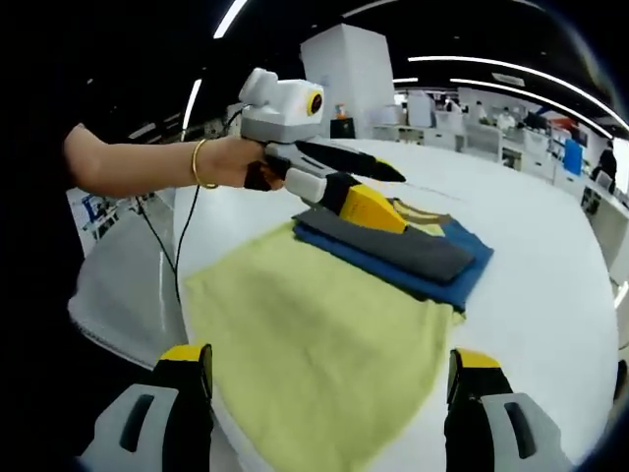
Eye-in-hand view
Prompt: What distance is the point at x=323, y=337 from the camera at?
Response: 203 millimeters.

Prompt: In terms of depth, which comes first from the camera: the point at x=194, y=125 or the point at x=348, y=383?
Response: The point at x=348, y=383.

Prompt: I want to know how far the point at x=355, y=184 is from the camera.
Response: 136 millimeters.

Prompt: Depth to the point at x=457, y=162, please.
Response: 651 millimeters.

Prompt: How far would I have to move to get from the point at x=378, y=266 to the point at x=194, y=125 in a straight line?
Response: 6116 millimeters.

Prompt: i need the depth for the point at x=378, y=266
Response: 269 millimeters.

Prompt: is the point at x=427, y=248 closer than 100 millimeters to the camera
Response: No.

